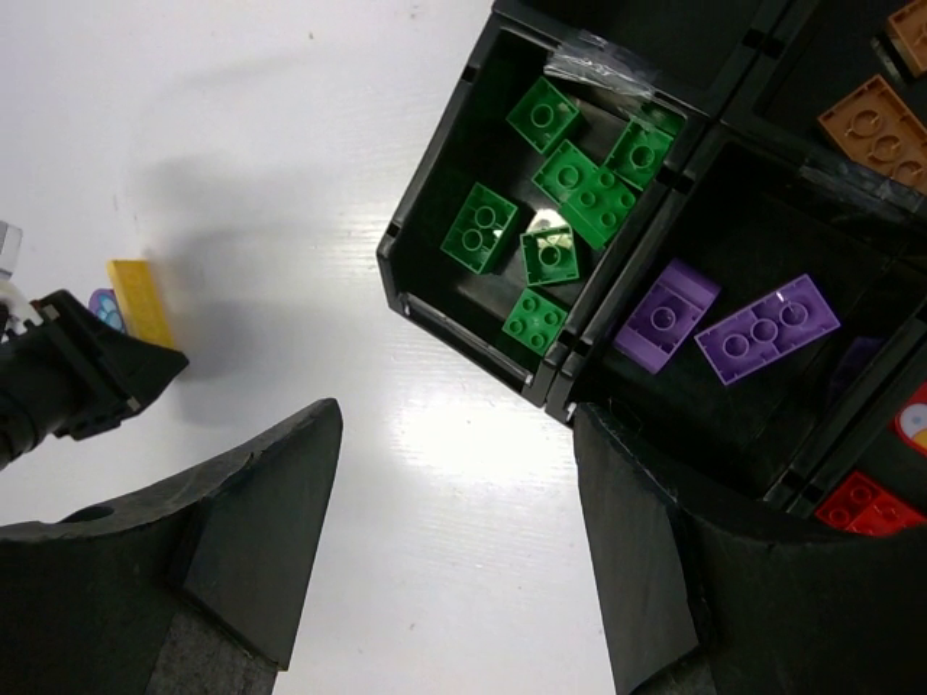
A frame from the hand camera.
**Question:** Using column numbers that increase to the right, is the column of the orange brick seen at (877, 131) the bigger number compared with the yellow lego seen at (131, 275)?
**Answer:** yes

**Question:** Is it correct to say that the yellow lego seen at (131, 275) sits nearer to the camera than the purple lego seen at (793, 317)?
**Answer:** no

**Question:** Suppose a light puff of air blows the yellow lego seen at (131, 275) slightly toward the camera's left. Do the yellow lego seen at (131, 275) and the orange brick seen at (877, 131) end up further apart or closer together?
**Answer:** further apart

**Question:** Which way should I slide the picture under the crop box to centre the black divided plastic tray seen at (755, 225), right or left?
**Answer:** left

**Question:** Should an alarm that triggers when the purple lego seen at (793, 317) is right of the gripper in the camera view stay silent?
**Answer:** no

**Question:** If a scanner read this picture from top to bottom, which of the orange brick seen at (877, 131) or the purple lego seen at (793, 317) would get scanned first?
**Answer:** the orange brick

